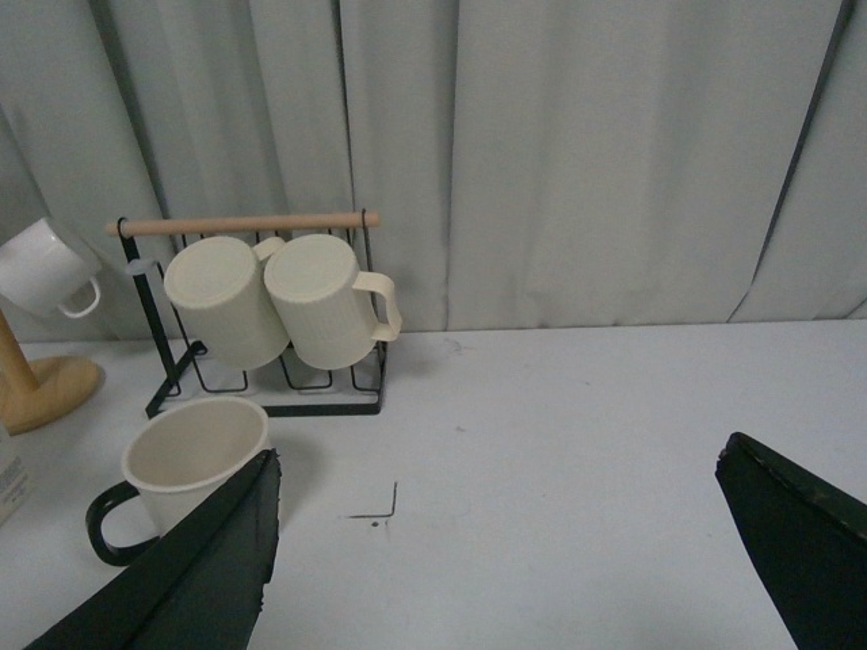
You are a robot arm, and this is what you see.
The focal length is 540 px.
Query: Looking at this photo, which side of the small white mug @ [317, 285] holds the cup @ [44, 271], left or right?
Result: Left.
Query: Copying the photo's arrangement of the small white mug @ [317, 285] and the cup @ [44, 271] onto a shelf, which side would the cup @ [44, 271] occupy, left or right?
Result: Left.
